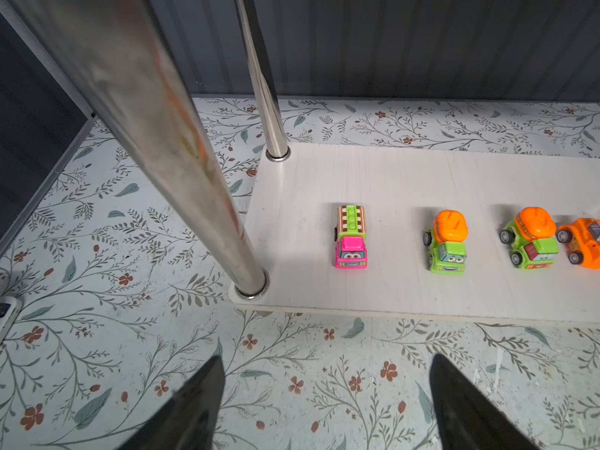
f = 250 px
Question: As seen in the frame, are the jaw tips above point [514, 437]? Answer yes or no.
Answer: Yes.

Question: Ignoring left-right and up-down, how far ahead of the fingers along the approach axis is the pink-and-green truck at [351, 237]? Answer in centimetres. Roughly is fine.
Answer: 13 cm.

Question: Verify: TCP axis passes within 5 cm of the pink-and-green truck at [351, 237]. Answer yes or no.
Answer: Yes.

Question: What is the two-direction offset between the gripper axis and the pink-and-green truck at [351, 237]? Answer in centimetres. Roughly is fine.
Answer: 2 cm right / 2 cm down.

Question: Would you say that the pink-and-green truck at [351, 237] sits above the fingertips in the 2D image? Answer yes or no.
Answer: Yes.

